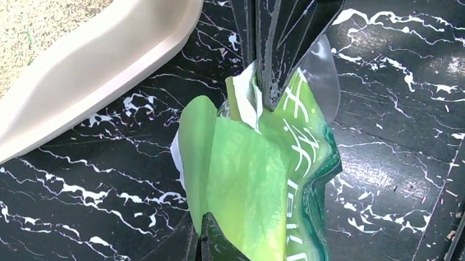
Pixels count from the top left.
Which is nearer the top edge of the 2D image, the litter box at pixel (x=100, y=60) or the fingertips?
the litter box at pixel (x=100, y=60)
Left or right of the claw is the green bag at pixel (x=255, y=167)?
right
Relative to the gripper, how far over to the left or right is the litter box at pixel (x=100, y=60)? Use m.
0.094 to the left
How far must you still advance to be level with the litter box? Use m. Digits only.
0.190
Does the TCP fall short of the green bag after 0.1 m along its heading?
no
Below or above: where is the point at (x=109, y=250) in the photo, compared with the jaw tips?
below
